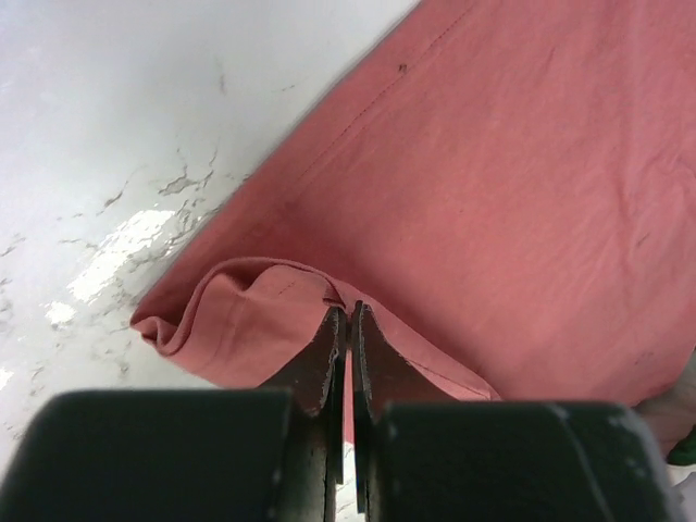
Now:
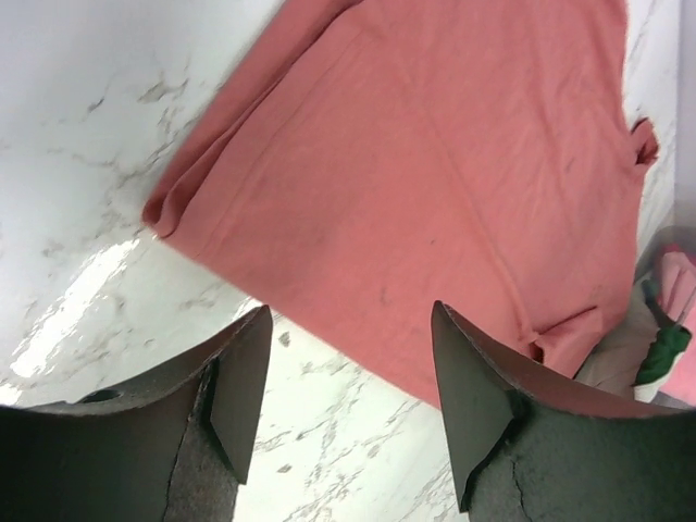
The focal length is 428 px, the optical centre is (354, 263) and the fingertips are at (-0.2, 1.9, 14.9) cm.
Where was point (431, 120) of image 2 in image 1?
[483, 201]
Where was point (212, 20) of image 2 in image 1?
[247, 111]
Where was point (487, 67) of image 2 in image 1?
[562, 147]
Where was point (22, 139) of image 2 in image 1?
[38, 232]
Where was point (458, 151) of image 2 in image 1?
[510, 230]
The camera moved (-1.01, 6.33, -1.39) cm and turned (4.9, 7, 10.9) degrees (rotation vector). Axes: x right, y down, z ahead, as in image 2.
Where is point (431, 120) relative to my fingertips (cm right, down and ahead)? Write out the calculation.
In image 1: (483, 201)
Lens distortion: small
Without the rotation = (483, 201) rotated by (-4.9, -7, -10.9) degrees = (417, 222)
Shift in y = 222 - 120 = 102 px
Pixels from centre = 222 - 263 = -41 px
Depth = (focal length * move down - pixels from centre * move ahead) / shift = (428 * 6.33 - (-41) * (-1.39)) / 102 = (2709.24 - 56.99) / 102 = 2652.25 / 102 = 26.0 cm
Right of the camera = (x - centre x) * depth / focal length = (431 - 354) * 26.0 / 428 = 4.7 cm
Down from the camera = (y - centre y) * depth / focal length = (120 - 263) * 26.0 / 428 = -8.7 cm
From the fingertips = (right, down, depth) - fingertips = (4.7, -8.7, 26.0) - (-0.2, 1.9, 14.9) = (4.9, -10.6, 11.1) cm
Would closing now pinch that exact spot? no
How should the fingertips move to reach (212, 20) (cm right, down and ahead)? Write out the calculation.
In image 1: (247, 111)
Lens distortion: small
Without the rotation = (247, 111) rotated by (-4.9, -7, -10.9) degrees = (169, 174)
Shift in y = 174 - 20 = 154 px
Pixels from centre = 174 - 263 = -89 px
Depth = (focal length * move down - pixels from centre * move ahead) / shift = (428 * 6.33 - (-89) * (-1.39)) / 154 = (2709.24 - 123.71) / 154 = 2585.53 / 154 = 16.8 cm
Right of the camera ≈ -5.6 cm
Down from the camera ≈ -9.7 cm
From the fingertips = (right, down, depth) - fingertips = (-5.6, -9.7, 16.8) - (-0.2, 1.9, 14.9) = (-5.4, -11.6, 1.9) cm
Would closing now pinch that exact spot? no
